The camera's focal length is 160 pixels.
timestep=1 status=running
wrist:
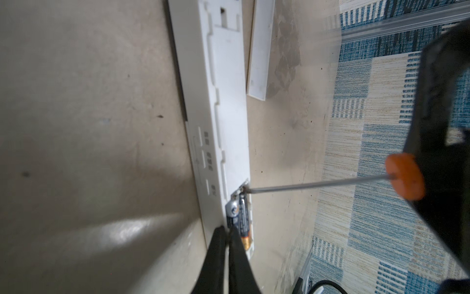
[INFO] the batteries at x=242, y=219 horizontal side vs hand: right
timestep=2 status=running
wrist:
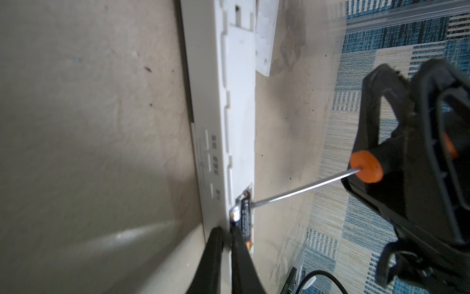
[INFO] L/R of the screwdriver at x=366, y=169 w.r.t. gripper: right
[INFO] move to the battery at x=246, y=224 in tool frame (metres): right: 0.013, up: 0.003 and forward: 0.005
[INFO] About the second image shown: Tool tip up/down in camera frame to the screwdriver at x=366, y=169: up
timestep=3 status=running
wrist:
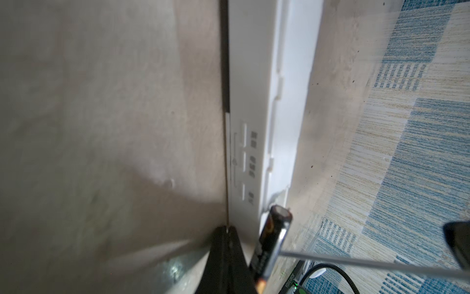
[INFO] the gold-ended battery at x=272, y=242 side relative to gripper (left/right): right
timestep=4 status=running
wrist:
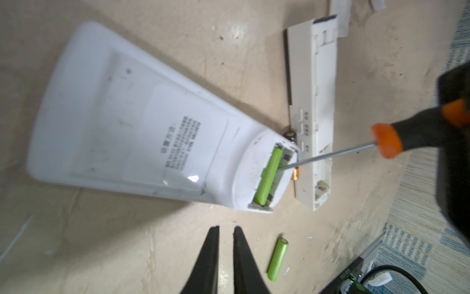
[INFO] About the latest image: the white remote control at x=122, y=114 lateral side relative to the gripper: left
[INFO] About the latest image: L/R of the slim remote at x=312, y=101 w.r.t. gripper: right
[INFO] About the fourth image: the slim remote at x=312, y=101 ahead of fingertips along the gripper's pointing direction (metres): 0.055
